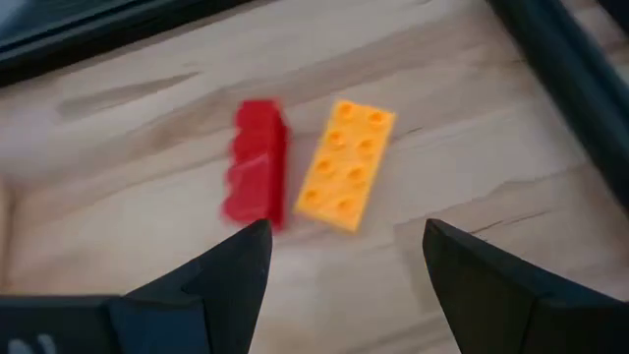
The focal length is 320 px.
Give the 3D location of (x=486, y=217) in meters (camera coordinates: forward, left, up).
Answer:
(0.168, -0.088, -0.021)

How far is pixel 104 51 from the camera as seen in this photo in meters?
0.252

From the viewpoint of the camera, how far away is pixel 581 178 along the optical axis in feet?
0.547

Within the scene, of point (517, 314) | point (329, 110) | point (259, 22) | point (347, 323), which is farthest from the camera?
point (259, 22)

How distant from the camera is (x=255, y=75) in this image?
0.727ft

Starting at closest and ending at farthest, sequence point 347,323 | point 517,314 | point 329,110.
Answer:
point 517,314, point 347,323, point 329,110

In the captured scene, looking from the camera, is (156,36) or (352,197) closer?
(352,197)

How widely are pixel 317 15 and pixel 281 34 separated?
0.030 metres

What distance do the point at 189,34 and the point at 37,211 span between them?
0.539ft

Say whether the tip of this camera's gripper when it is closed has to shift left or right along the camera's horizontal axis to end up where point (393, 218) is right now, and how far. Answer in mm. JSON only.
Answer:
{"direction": "right", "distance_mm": 31}

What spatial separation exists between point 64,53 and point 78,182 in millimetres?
111

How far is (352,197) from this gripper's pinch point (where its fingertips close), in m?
0.055

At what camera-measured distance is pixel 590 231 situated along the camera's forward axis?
158 mm

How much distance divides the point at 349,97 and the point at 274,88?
0.168 feet

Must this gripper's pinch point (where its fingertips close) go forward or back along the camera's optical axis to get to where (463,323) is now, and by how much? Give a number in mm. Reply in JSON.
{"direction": "back", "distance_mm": 27}

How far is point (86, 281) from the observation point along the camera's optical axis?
191 millimetres

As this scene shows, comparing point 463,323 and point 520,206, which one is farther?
point 520,206

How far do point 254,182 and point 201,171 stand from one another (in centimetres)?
5.7

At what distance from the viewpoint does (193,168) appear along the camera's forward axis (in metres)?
0.206

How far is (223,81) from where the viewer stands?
0.224m

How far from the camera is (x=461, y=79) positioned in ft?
0.645

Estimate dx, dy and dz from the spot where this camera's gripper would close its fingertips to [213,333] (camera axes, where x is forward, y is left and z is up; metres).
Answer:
(-0.046, 0.031, -0.012)

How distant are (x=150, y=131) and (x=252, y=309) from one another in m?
0.181

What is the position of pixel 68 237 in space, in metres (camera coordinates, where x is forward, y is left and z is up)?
(0.204, 0.161, -0.038)

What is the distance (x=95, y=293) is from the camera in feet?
0.615

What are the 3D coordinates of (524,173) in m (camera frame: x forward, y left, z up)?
(0.172, -0.112, 0.003)

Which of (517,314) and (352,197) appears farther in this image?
(352,197)
